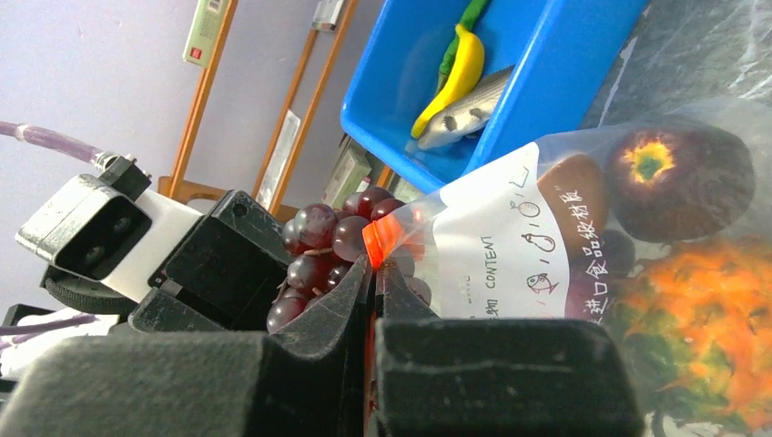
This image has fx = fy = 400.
Q1. Horizontal alignment with the banana at (464, 75) requires moving which way, left or right? Tell me briefly.
A1. Right, I think.

Q2. Horizontal alignment with the grey fish at (462, 118) requires moving which way, left or right? Tell me briefly.
A2. Right, I think.

